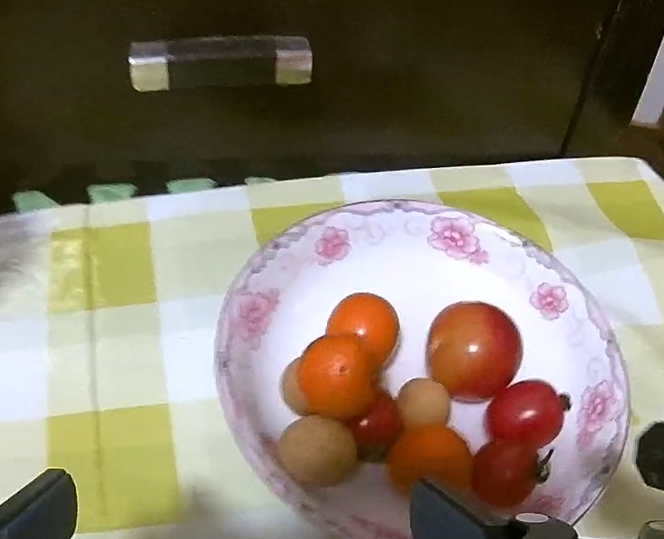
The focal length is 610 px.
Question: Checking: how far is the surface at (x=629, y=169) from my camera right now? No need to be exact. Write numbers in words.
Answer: forty centimetres

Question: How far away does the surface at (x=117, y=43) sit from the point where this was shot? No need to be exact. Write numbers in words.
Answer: twenty-eight centimetres

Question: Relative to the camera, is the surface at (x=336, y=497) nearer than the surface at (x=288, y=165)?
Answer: yes

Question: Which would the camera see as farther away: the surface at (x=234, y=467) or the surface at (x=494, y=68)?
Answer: the surface at (x=494, y=68)

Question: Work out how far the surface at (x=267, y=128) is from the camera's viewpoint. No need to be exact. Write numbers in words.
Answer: thirty-four centimetres

